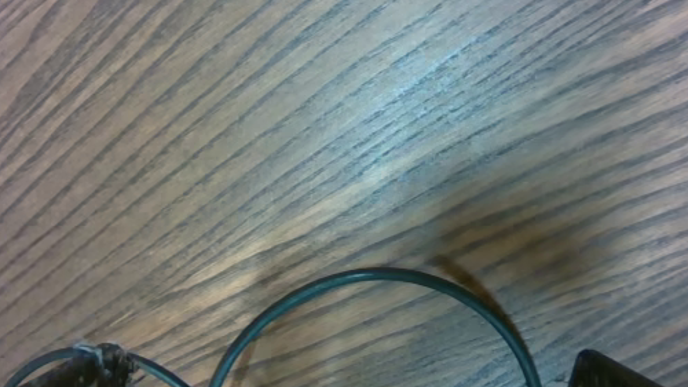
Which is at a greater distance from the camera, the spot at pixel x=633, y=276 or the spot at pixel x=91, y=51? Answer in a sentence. Of the spot at pixel x=633, y=276 and the spot at pixel x=91, y=51, the more distant from the viewpoint is the spot at pixel x=91, y=51.
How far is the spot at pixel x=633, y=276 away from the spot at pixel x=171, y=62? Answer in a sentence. The 3D distance between the spot at pixel x=633, y=276 and the spot at pixel x=171, y=62 comes to 17cm.
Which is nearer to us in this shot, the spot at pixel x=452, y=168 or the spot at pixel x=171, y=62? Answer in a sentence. In the depth comparison of the spot at pixel x=452, y=168 and the spot at pixel x=171, y=62, the closer one is the spot at pixel x=452, y=168.
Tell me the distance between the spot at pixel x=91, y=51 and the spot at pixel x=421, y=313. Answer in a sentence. Measured in 3D, the distance from the spot at pixel x=91, y=51 to the spot at pixel x=421, y=313 is 16cm.
